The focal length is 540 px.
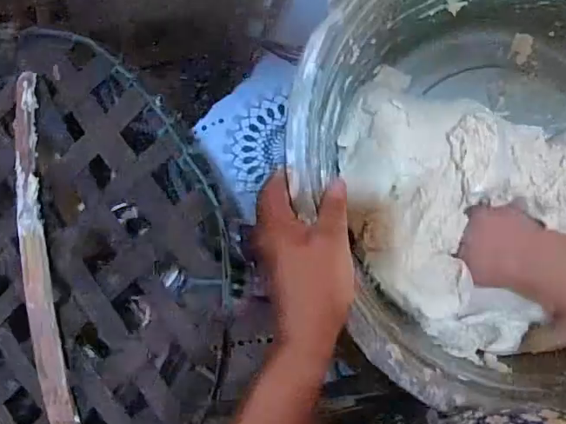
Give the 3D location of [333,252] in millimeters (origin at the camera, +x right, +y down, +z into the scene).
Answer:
(31, 25, 331)

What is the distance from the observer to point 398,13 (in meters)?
0.44

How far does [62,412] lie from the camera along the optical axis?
313mm

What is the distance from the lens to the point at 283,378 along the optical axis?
31.8 centimetres

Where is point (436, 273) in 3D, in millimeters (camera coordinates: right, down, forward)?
(125, 50, 422)

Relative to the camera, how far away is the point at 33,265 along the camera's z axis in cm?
32.3

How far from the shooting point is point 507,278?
1.331 feet

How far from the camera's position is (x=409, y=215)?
0.43 metres

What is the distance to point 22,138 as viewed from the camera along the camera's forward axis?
1.088ft

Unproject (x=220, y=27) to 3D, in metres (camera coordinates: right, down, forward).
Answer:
(-0.059, -0.164, 0.453)

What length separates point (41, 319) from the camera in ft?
1.05

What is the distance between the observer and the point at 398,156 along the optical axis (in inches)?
17.28
